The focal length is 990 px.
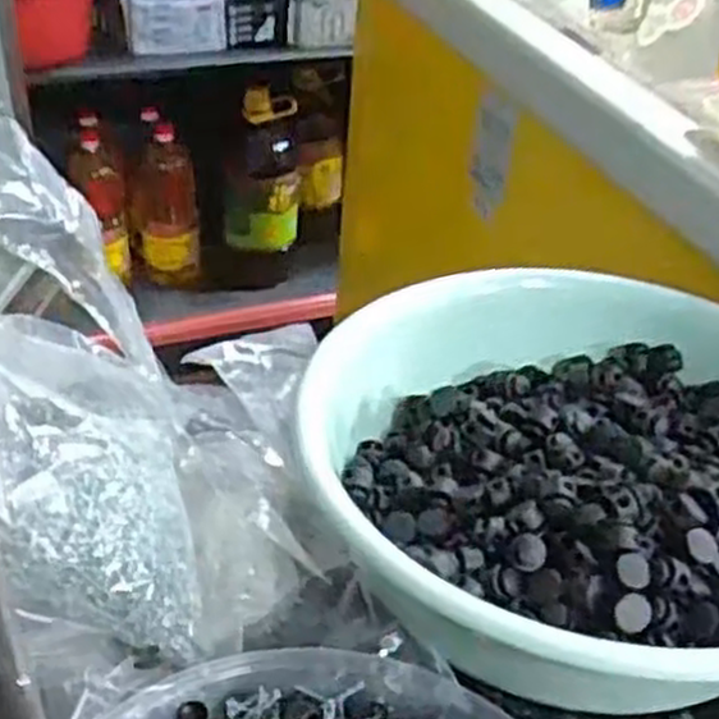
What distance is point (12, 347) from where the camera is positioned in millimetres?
417

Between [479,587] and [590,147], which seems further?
[590,147]

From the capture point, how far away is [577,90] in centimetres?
81.7

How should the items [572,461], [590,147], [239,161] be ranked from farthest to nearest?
[239,161] > [590,147] > [572,461]

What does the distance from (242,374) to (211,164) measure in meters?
1.51

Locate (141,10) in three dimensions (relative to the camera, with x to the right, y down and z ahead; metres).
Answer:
(-0.375, -0.580, 1.791)

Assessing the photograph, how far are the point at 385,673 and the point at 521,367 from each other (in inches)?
9.38

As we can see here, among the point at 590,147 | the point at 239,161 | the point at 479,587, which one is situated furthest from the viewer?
the point at 239,161

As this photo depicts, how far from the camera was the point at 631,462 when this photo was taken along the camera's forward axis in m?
0.50

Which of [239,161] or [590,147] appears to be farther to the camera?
[239,161]

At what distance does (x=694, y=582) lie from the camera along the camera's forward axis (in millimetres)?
431

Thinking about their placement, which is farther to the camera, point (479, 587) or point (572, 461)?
point (572, 461)

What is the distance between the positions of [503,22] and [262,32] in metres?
1.06

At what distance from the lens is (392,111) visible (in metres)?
1.21

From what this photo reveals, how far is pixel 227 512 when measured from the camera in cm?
50.2

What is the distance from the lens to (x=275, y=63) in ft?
6.31

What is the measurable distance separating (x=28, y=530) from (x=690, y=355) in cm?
39.7

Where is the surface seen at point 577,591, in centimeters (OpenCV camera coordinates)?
(9.5, 10.1, 42.7)

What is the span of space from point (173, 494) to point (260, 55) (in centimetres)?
154.1

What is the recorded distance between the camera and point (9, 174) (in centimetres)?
43.7

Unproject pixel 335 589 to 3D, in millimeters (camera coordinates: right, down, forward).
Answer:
(-12, 116, 490)

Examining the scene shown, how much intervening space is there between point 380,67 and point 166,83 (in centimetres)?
86.1

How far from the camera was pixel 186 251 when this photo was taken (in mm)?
2036
